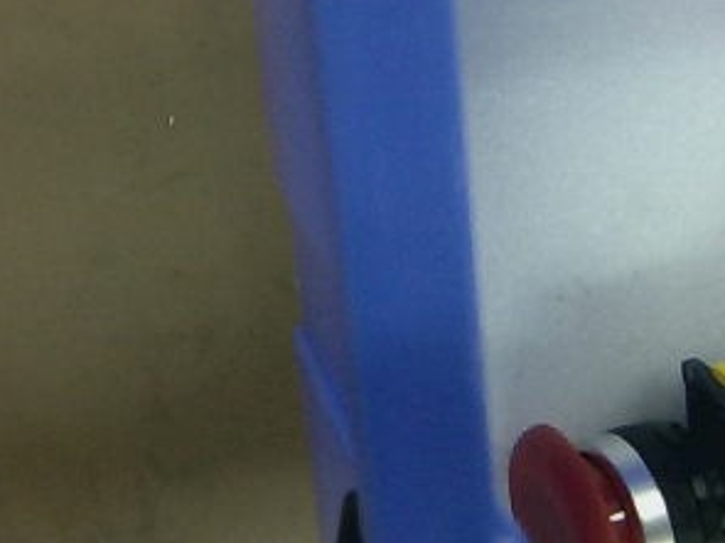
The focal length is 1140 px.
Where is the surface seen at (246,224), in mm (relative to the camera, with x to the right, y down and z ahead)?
(-36, -15, 352)

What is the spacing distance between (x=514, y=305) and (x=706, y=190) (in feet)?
0.144

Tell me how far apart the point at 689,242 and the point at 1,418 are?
0.231m

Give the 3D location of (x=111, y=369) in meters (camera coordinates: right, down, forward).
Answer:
(-0.079, 0.031, 0.361)

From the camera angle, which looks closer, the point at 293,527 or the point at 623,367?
the point at 623,367

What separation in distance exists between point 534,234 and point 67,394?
199 mm

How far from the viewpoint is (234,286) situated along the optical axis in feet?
1.174

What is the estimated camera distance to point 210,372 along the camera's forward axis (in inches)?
14.41

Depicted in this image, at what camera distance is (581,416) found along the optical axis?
22.7 centimetres

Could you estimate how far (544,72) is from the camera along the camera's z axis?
204 millimetres

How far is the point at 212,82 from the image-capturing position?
336mm

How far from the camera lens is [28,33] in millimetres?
323

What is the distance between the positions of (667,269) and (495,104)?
50mm

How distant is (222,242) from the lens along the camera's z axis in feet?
1.157

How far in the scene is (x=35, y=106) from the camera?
0.331 meters

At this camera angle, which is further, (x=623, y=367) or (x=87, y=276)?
(x=87, y=276)

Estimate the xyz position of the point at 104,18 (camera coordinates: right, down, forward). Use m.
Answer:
(-0.075, -0.074, 0.325)

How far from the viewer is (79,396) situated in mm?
363

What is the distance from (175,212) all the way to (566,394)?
0.530 ft

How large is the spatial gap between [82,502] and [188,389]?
5.1 cm
